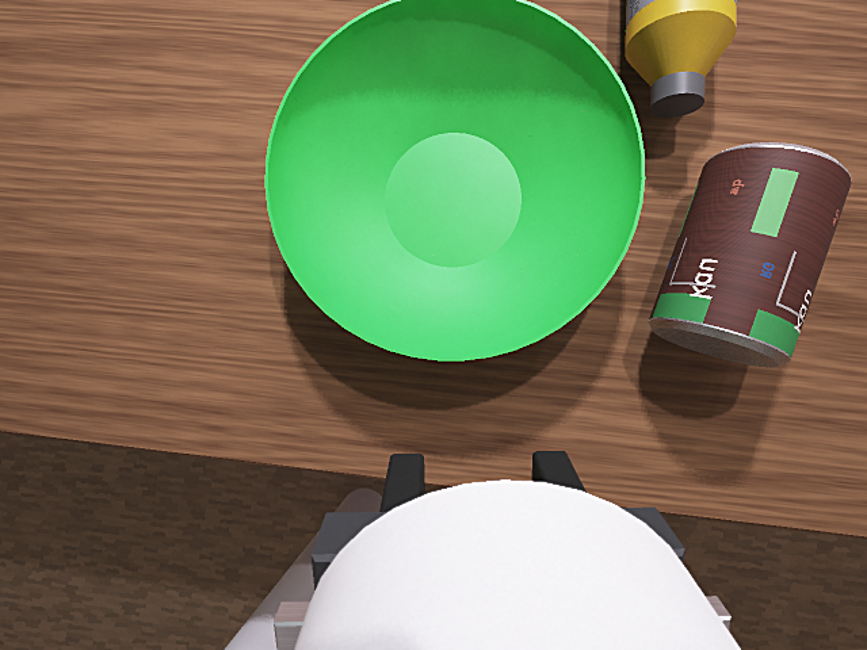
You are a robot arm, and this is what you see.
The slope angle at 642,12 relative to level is 62 deg.
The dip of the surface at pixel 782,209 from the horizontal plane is 11 deg.
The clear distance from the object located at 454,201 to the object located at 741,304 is 3.3 centimeters.
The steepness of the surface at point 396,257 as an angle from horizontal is 27 deg.
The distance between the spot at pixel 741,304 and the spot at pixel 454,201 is 18.1 centimeters.
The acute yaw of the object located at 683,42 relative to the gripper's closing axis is 86 deg.
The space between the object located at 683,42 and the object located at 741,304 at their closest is 3.3 centimeters.
